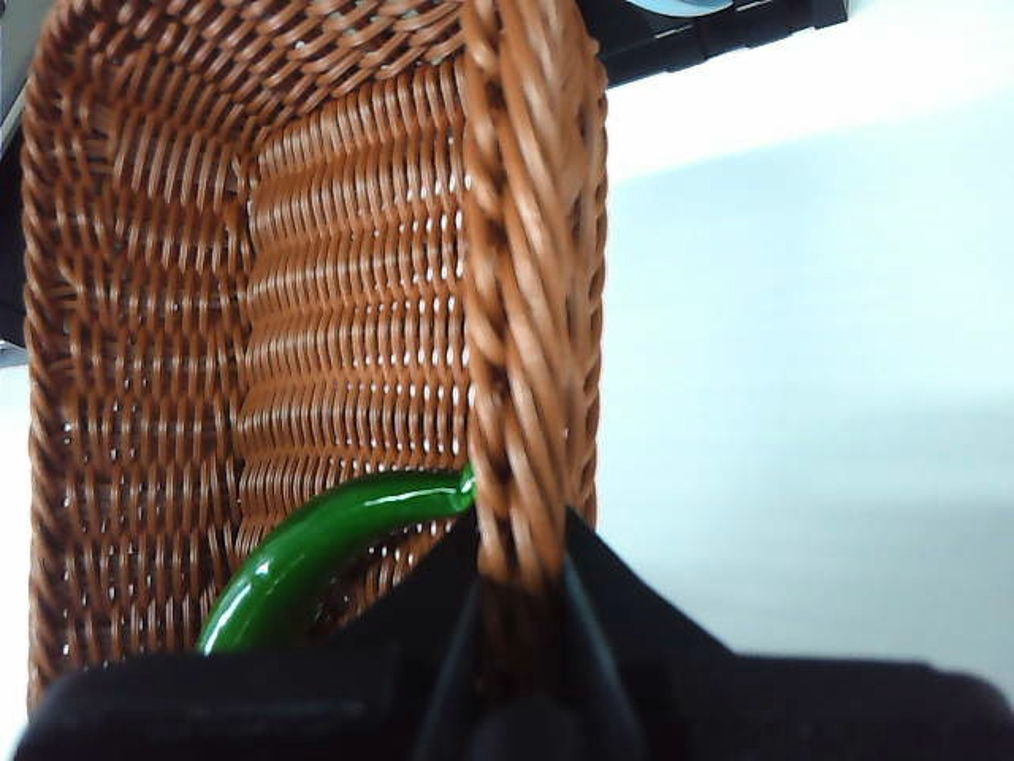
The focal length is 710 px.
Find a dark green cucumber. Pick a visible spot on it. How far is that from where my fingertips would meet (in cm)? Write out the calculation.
Where the fingertips would meet: pixel (519, 516), depth ≈ 13.4 cm
Dark green cucumber: pixel (324, 554), depth ≈ 17.3 cm
Ahead = object depth - fingertip depth = 17.3 - 13.4 = 3.9 cm
Right of the fingertips ≈ -4.7 cm
Down from the fingertips ≈ 1.7 cm
Total distance = sqrt(ahead^2 + right^2 + down^2) = sqrt(3.9^2 + (-4.7)^2 + 1.7^2) = 6.3 cm
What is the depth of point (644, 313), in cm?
36.1
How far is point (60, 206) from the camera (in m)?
0.219
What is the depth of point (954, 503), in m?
0.252
